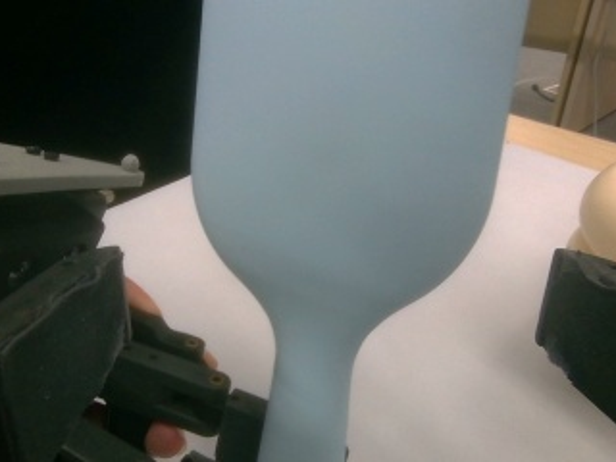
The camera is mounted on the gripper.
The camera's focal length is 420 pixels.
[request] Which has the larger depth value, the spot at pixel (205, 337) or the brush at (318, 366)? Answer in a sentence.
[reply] Comparing the brush at (318, 366) and the spot at pixel (205, 337), the more distant object is the spot at pixel (205, 337).
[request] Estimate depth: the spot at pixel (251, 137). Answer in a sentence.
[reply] The camera depth at the spot at pixel (251, 137) is 3.5 inches.
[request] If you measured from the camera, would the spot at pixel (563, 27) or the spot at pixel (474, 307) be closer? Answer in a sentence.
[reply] For the spot at pixel (563, 27) versus the spot at pixel (474, 307), closer to the camera is the spot at pixel (474, 307).
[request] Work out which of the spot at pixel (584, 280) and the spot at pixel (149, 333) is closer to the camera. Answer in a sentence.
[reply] Looking at the spot at pixel (584, 280) and the spot at pixel (149, 333), what sits nearer the lens is the spot at pixel (584, 280).
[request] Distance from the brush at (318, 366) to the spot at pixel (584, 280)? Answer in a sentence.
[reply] The segment joining the spot at pixel (584, 280) and the brush at (318, 366) has a length of 2.4 inches.
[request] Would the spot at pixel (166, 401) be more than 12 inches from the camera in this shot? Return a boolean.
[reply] false
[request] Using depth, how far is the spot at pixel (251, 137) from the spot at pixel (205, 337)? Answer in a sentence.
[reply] The spot at pixel (251, 137) and the spot at pixel (205, 337) sit about 8.4 inches from each other.
